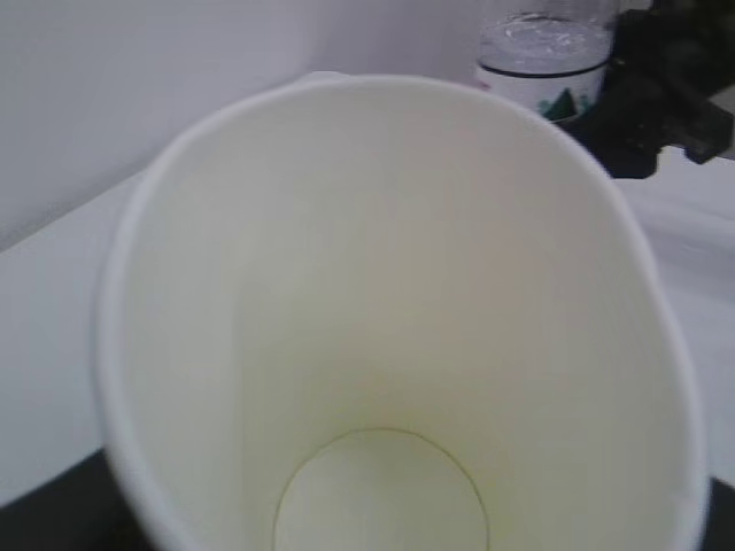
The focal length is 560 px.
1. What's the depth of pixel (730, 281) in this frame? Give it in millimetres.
427mm
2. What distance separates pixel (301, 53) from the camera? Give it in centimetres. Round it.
72cm
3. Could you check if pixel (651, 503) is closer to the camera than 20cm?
yes
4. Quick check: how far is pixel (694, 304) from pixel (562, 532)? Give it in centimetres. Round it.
37cm
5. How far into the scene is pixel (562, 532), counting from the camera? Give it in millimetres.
93mm
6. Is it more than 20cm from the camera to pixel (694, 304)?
yes
